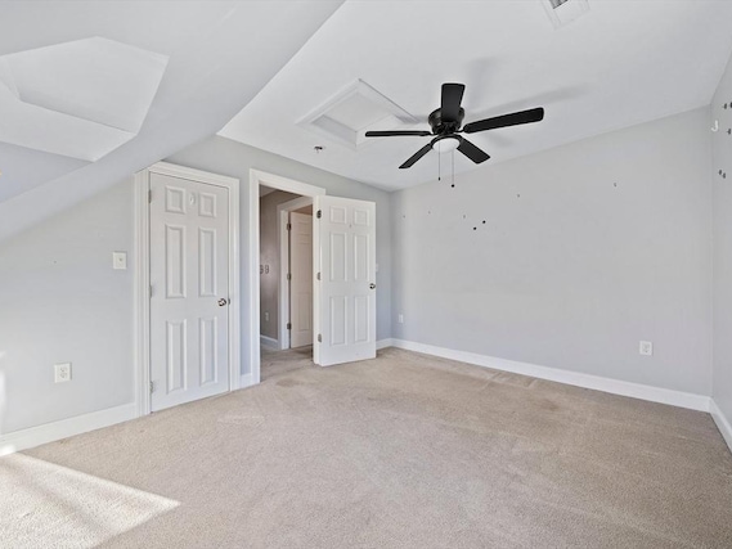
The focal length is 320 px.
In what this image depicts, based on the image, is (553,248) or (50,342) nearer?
(50,342)

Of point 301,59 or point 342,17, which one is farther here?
point 301,59

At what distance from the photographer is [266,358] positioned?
160 inches

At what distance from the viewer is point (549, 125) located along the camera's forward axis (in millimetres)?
2807

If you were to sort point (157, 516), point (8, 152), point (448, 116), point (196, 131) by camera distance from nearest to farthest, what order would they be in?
point (8, 152) < point (157, 516) < point (196, 131) < point (448, 116)

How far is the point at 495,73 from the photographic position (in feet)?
6.82

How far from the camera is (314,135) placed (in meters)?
2.87

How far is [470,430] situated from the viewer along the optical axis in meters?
2.25

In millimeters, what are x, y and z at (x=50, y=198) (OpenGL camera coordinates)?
(-1590, 382, -1563)

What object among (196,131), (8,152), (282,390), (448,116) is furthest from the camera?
(282,390)

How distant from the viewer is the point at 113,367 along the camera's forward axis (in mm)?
2254

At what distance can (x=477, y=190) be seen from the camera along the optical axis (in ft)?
12.7

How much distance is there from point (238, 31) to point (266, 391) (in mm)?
2711

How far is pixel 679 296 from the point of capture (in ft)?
8.80

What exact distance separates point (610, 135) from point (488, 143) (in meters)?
1.04

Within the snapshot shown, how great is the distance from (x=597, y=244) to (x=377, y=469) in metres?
2.79

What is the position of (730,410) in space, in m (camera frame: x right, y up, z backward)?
(2.27, -0.85, -2.10)

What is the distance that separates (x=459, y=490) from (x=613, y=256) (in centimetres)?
254

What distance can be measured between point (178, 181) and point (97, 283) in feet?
3.18

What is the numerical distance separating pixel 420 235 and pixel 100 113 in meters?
3.85

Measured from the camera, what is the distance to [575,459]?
6.23ft

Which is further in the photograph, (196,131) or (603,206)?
(603,206)

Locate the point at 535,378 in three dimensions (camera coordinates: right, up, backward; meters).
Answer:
(1.73, -1.07, -3.37)
